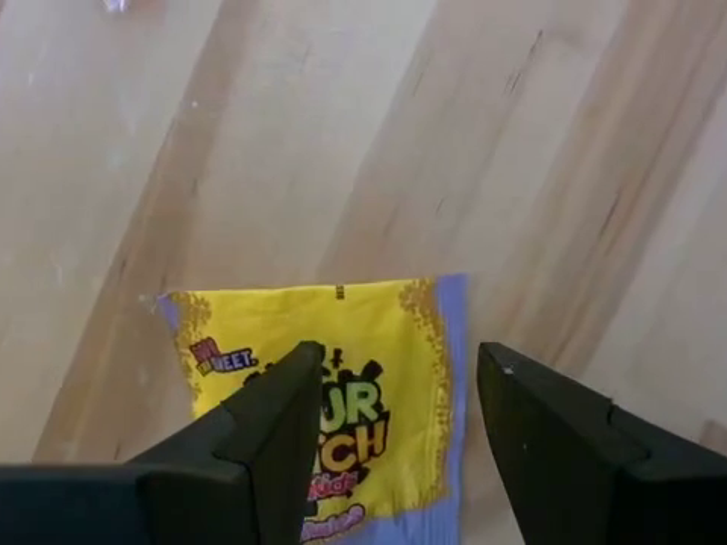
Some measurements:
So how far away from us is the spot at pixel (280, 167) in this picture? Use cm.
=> The camera is 12.0 cm from the spot at pixel (280, 167).
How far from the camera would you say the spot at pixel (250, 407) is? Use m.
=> It's about 0.072 m away.
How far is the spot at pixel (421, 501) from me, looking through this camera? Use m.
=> The camera is 0.132 m from the spot at pixel (421, 501).
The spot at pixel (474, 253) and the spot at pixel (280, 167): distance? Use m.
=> Roughly 0.054 m in a straight line.
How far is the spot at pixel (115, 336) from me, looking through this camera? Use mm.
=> Roughly 121 mm from the viewpoint.
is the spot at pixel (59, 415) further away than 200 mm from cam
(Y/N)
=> N
